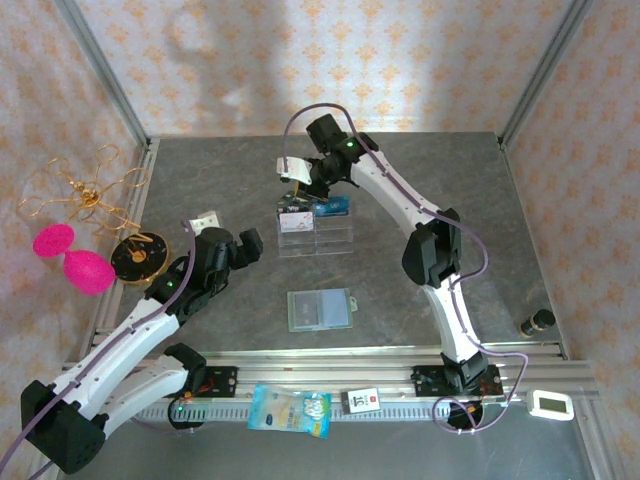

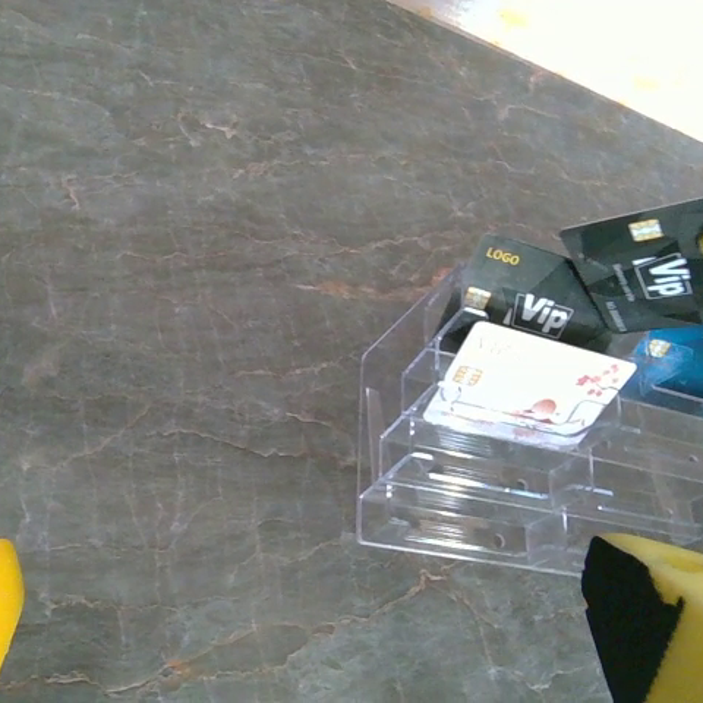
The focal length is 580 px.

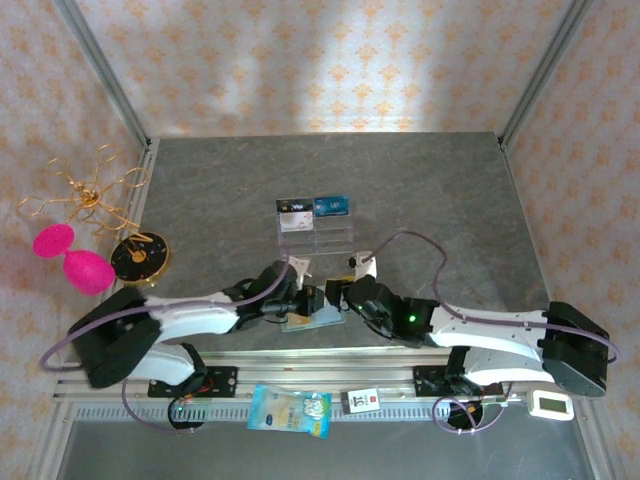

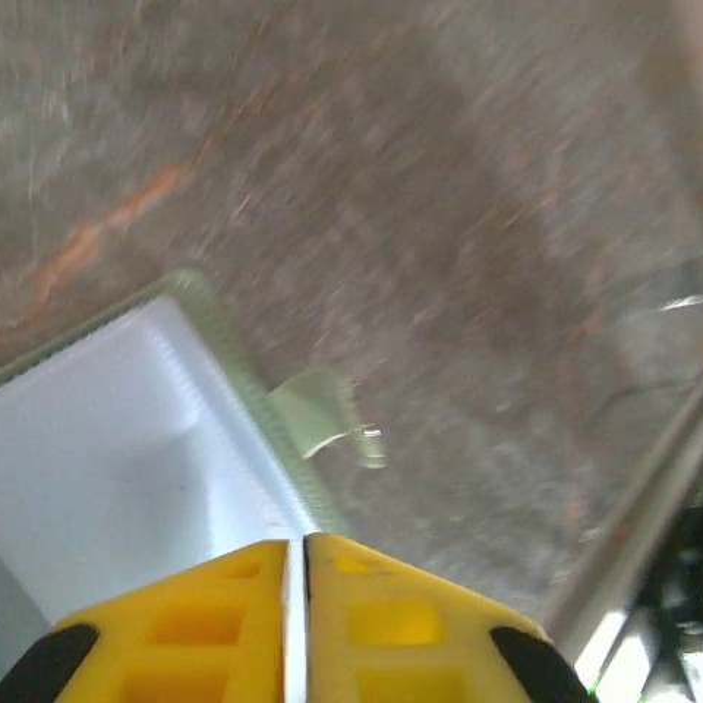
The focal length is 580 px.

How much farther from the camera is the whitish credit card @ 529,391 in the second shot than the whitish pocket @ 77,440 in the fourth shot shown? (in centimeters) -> 13.9 centimetres
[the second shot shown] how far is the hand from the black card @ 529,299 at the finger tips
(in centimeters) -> 19.6 centimetres
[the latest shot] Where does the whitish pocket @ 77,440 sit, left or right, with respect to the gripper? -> left
